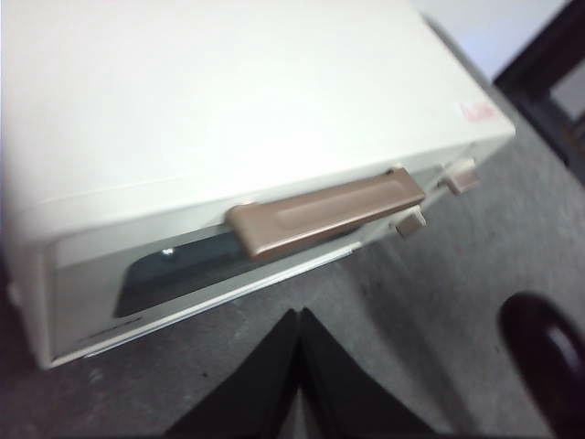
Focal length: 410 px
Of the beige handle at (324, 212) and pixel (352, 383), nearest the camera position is pixel (352, 383).
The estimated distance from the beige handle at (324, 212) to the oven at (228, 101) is 8 centimeters.
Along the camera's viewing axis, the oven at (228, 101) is 22 centimeters out.
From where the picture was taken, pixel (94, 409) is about 30 centimeters away.
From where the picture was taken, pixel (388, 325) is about 45 centimeters away.
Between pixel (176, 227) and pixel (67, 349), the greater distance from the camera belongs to pixel (67, 349).
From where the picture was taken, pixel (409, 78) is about 33 centimeters away.
